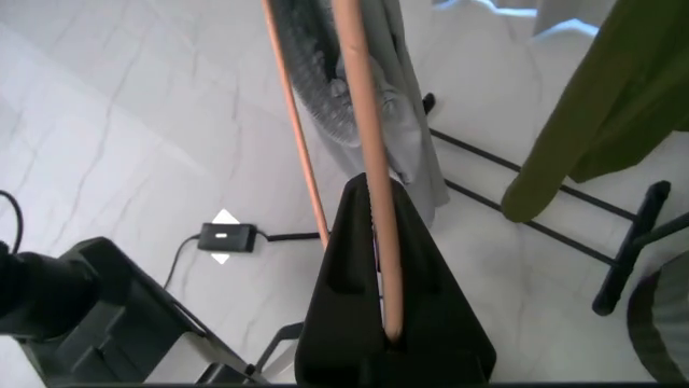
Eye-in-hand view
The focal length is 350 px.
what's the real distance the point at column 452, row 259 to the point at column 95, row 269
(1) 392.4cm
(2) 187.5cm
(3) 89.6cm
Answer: 3
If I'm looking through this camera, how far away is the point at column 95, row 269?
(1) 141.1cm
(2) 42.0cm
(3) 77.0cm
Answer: 2
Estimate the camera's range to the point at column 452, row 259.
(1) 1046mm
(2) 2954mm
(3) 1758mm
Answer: 1
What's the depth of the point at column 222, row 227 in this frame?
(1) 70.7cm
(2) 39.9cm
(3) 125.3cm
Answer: 3
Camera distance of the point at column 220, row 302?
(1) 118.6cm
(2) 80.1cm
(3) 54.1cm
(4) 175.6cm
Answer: 1
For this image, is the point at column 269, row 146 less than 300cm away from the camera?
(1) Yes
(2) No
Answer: 1
